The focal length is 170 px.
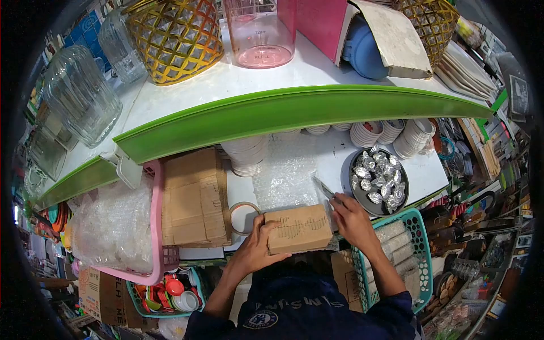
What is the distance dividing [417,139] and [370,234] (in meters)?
0.334

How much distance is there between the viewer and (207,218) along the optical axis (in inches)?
12.09

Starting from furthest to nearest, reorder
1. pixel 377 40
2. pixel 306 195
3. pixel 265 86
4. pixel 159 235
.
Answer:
pixel 306 195 > pixel 159 235 > pixel 265 86 > pixel 377 40

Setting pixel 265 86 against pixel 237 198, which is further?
pixel 237 198

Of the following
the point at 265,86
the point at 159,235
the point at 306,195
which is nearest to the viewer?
the point at 265,86

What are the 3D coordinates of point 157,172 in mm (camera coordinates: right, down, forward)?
(-284, 9, 348)

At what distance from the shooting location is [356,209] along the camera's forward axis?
1.200ft

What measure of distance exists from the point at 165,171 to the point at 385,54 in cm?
46.8

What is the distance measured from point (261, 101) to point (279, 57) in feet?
0.252

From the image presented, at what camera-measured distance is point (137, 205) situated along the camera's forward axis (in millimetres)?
297

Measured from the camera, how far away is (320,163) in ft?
1.630

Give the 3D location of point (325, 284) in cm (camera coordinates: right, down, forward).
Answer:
(15.9, 37.0, 44.8)

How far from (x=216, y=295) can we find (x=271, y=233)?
0.219 m

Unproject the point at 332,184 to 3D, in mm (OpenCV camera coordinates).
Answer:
(156, 45, 465)

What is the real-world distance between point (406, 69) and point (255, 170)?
0.400 meters

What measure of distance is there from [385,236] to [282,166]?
0.494 m

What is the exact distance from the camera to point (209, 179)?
342 mm

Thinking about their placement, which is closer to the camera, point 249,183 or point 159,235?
point 159,235

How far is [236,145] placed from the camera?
1.257 ft

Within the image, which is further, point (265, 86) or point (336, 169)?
point (336, 169)

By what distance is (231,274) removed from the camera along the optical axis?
0.313 metres

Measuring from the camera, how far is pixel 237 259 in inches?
12.85

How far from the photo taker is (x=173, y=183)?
0.342m
